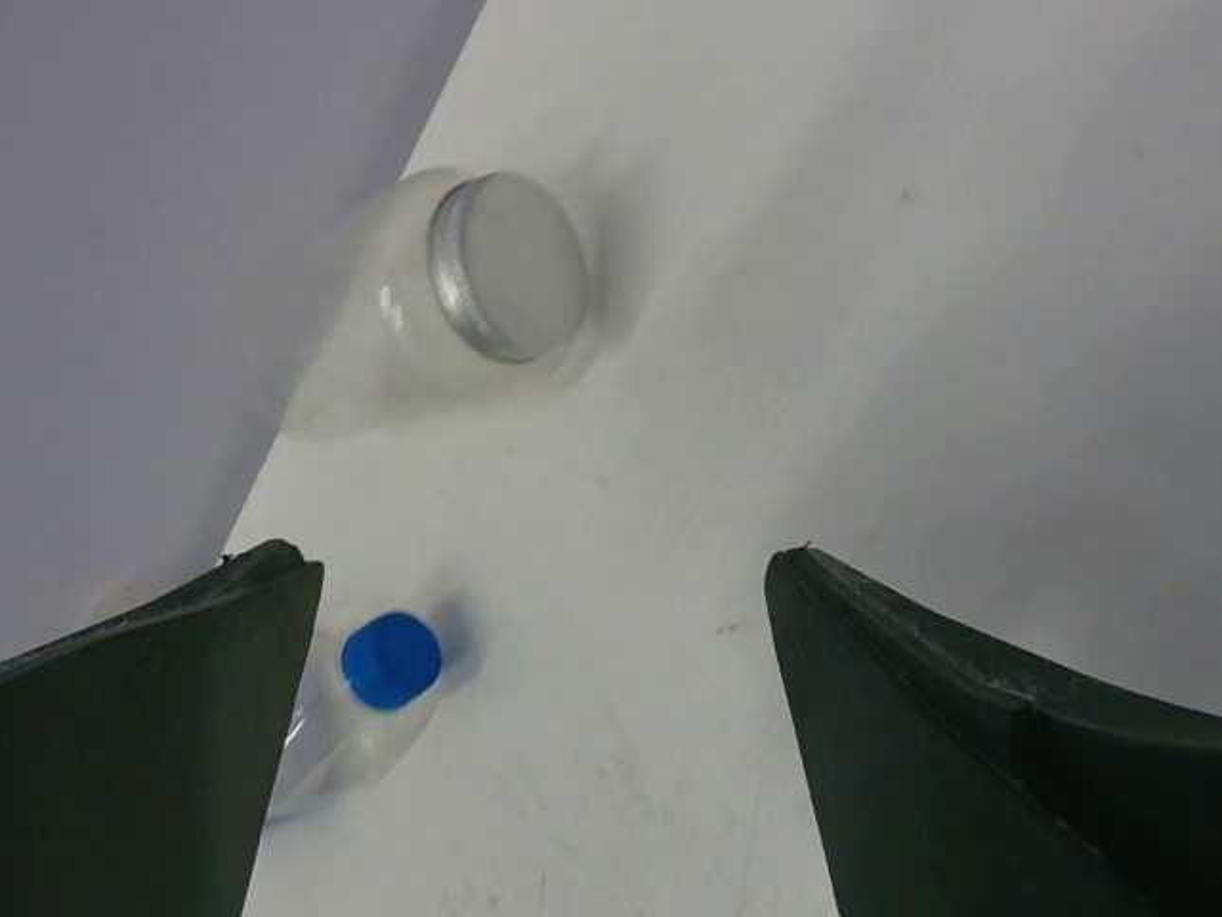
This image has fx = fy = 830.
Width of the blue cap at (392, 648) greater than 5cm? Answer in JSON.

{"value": false}

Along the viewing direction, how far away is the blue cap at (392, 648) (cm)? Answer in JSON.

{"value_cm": 27.1}

